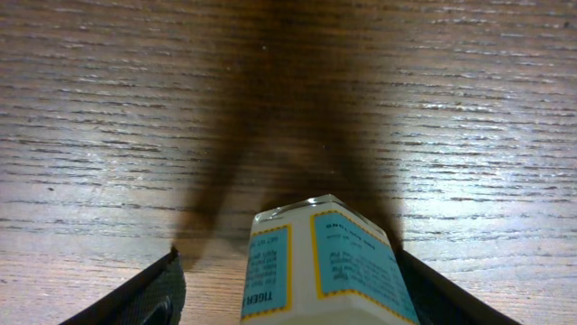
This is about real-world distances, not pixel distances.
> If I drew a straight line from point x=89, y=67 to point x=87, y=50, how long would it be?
4 mm
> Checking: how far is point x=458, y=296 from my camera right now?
64 mm
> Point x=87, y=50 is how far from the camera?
61 mm
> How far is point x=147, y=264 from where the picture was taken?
98 mm
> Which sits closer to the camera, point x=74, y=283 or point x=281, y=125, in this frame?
point x=281, y=125
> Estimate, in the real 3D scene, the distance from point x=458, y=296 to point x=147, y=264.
92 mm
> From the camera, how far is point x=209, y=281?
103 mm
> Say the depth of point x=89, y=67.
63 mm
